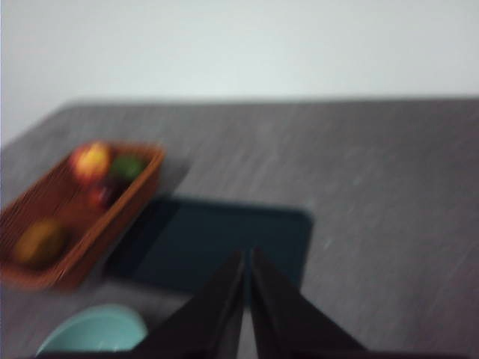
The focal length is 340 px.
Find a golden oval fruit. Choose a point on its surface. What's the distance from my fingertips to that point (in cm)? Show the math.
Where the fingertips would meet: at (248, 259), depth ~ 12.3 cm
Golden oval fruit: at (37, 241), depth ~ 47.1 cm
Forward = object depth - fingertip depth = 47.1 - 12.3 = 34.8 cm
Right of the fingertips ~ -28.9 cm
Down from the fingertips ~ 5.8 cm
Straight-line distance = sqrt(forward**2 + right**2 + down**2) = sqrt(34.8**2 + (-28.9)**2 + 5.8**2) = 45.6 cm
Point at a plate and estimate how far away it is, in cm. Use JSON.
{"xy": [217, 242], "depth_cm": 47.5}
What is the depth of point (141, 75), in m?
0.864
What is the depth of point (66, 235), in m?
0.515
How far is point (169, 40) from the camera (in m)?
0.774
